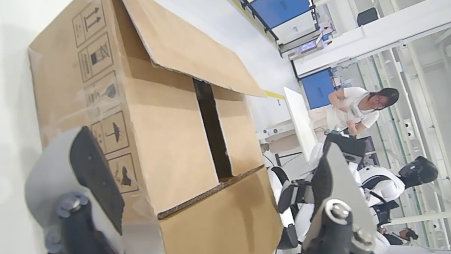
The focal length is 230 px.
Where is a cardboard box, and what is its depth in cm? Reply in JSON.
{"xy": [118, 65], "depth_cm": 20.6}
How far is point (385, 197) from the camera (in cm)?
160.3
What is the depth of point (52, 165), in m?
0.08
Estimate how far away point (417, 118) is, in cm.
527.5
